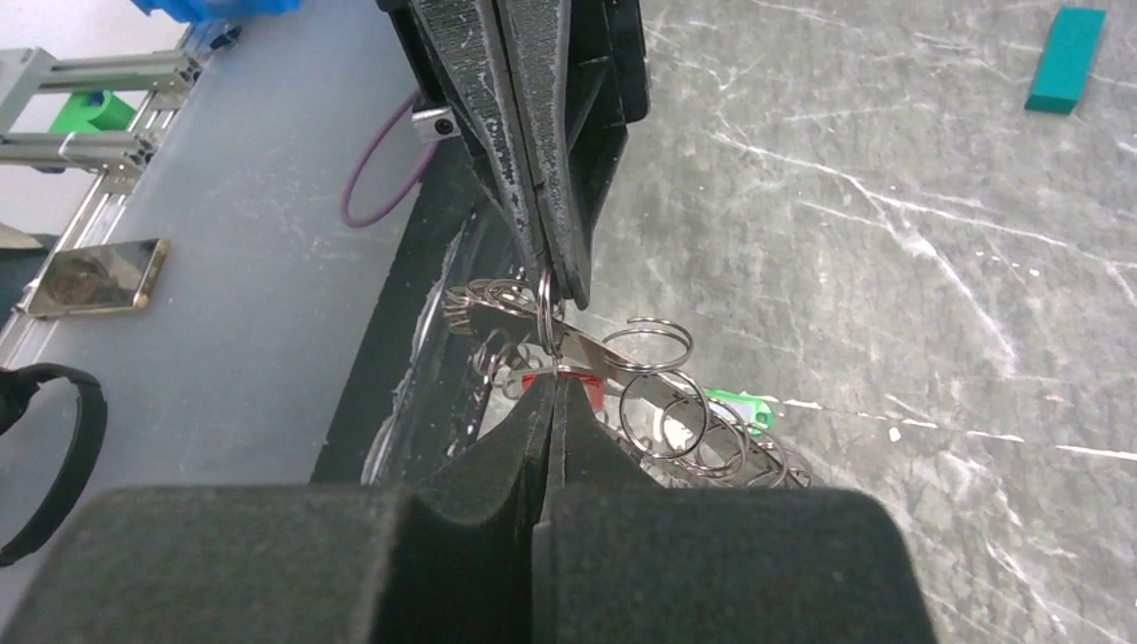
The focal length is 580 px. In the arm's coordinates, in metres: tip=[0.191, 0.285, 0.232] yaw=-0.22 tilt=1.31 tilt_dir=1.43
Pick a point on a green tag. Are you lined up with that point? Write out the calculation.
Green tag: at (732, 403)
Where the gripper would land, going straight down: (679, 503)
Gap right in the image ≈ 0.037 m
Gap up in the image ≈ 0.058 m
Image right, in the arm's axes = (cos(yaw), sin(yaw)) = (cos(-0.22), sin(-0.22)) = (0.976, -0.218)
Image up, in the arm's axes = (-sin(yaw), cos(yaw)) = (0.218, 0.976)
Move = gap right × image right + gap up × image up = 0.037 × (0.976, -0.218) + 0.058 × (0.218, 0.976) = (0.049, 0.049) m
Target = tip + move = (0.191, 0.285) + (0.049, 0.049) = (0.240, 0.334) m
Distance to move = √(0.049² + 0.049²) = 0.069 m
Lined up (within 0.02 m)? 0.069 ≥ 0.02, so no
